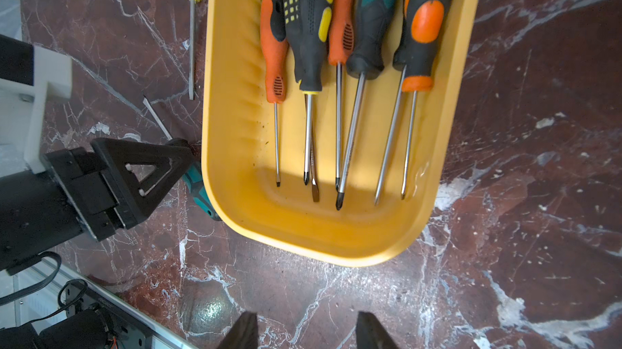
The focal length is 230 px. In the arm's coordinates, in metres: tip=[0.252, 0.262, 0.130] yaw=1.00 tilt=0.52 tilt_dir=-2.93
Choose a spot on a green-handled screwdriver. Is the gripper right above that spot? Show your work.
Green-handled screwdriver: pixel (366, 68)
Going straight down, the gripper lands at: (340, 265)
Offset right in the image: about 0.008 m
Offset up in the image: about 0.125 m
Image right, in the arm's axes = (cos(yaw), sin(yaw)) = (cos(1.00), sin(1.00)) = (0.540, 0.841)
Image up, in the arm's axes = (-sin(yaw), cos(yaw)) = (-0.841, 0.540)
Move = offset right * image right + offset up * image up = 0.008 * (0.540, 0.841) + 0.125 * (-0.841, 0.540) = (-0.101, 0.074) m
New position = tip + move = (0.252, 0.262) + (-0.101, 0.074) = (0.151, 0.336) m
Length of the move = sqrt((-0.101)^2 + 0.074^2) = 0.125 m
Lined up (within 0.02 m)? 0.125 >= 0.02, so no
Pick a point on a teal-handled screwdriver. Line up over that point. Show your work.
Teal-handled screwdriver: pixel (193, 179)
Going straight down, the gripper lands at: (340, 265)
Offset right in the image: about -0.180 m
Offset up in the image: about 0.045 m
Image right, in the arm's axes = (cos(yaw), sin(yaw)) = (cos(1.00), sin(1.00)) = (0.540, 0.841)
Image up, in the arm's axes = (-sin(yaw), cos(yaw)) = (-0.841, 0.540)
Move = offset right * image right + offset up * image up = -0.180 * (0.540, 0.841) + 0.045 * (-0.841, 0.540) = (-0.135, -0.127) m
New position = tip + move = (0.252, 0.262) + (-0.135, -0.127) = (0.117, 0.135) m
Length of the move = sqrt((-0.135)^2 + (-0.127)^2) = 0.185 m
Lined up before the move (within 0.02 m)? 0.185 >= 0.02, so no
